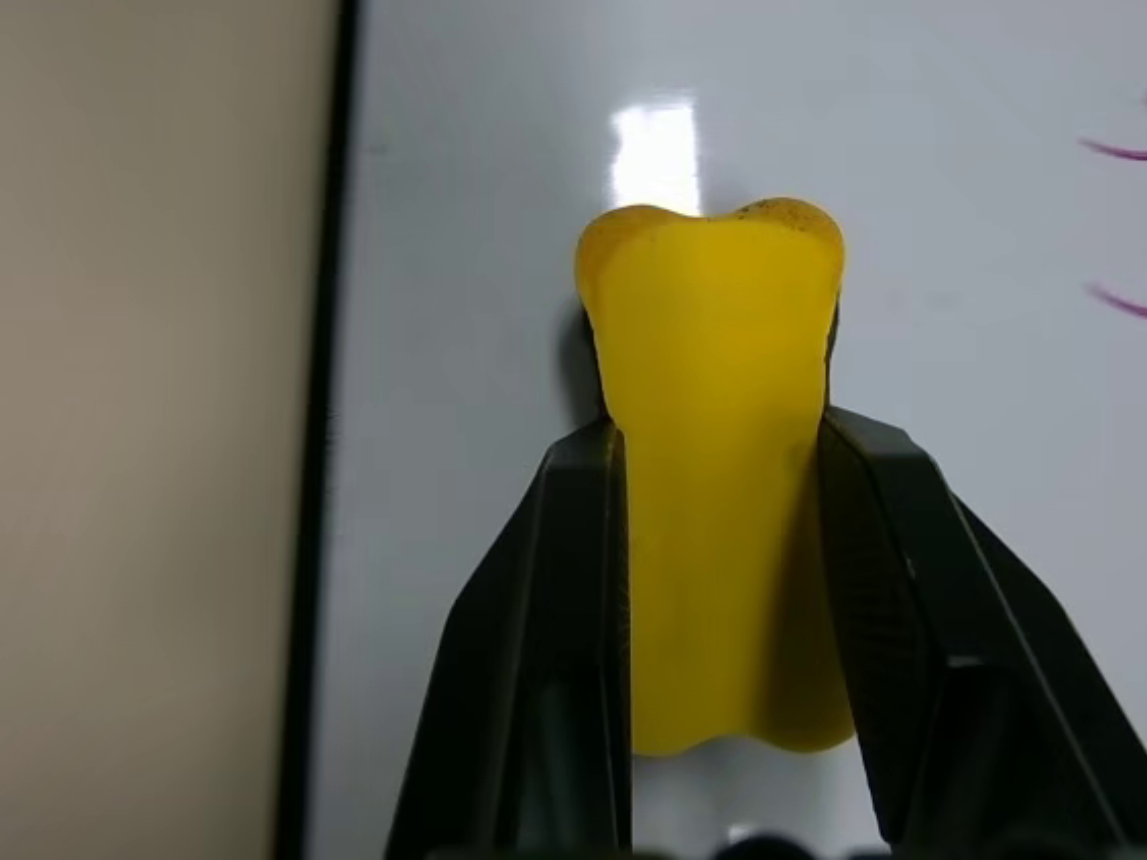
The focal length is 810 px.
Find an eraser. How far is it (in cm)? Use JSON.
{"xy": [716, 452], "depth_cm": 9.5}
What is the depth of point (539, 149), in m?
0.12
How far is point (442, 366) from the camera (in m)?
0.12
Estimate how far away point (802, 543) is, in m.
0.10
